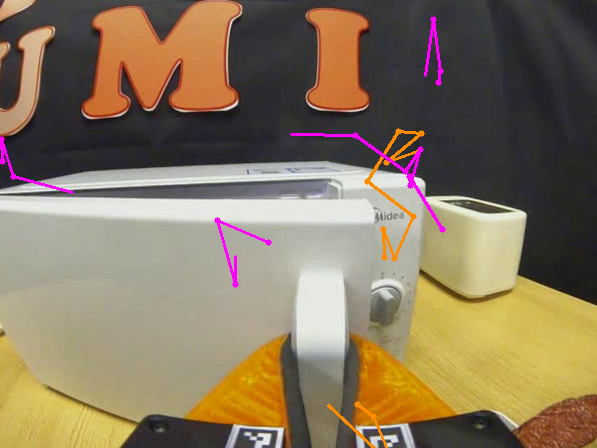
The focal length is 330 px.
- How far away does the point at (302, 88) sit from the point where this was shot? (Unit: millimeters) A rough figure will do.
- About 692mm.
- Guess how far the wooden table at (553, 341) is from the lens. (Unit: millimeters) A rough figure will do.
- About 292mm.
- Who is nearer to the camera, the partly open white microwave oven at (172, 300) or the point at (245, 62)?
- The partly open white microwave oven at (172, 300).
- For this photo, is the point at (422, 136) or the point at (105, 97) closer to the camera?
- The point at (105, 97).
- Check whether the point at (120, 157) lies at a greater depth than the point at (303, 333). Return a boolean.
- True
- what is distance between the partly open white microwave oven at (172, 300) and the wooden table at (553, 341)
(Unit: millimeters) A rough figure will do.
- About 435mm.
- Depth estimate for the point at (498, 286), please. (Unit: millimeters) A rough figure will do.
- About 447mm.
